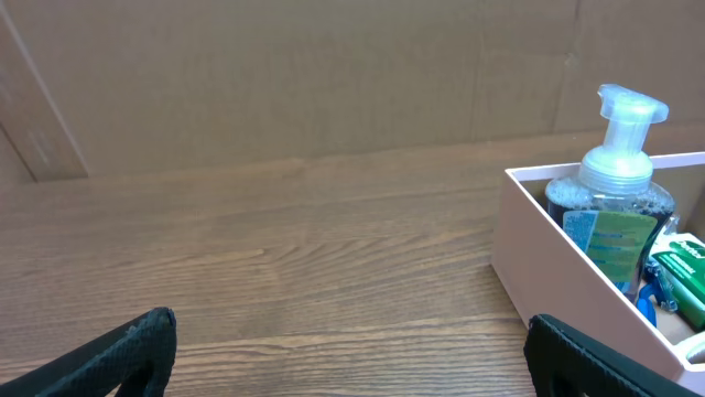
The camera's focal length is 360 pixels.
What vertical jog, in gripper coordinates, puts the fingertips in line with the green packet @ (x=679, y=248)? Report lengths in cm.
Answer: The TCP, moving up or down in the tool frame to center on the green packet @ (x=679, y=248), needs to go 10.0 cm down.
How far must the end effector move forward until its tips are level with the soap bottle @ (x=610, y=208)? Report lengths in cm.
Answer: The forward offset of the soap bottle @ (x=610, y=208) from the gripper's fingertips along the approach axis is 15.0 cm.
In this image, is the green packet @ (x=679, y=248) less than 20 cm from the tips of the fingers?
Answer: No.
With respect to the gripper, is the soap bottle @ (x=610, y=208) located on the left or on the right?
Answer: With respect to the fingers, the soap bottle @ (x=610, y=208) is located on the right.
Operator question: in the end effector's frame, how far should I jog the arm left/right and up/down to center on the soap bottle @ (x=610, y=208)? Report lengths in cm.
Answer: Aligning the claw with the soap bottle @ (x=610, y=208) in gripper coordinates takes 18.1 cm right and 4.3 cm down.
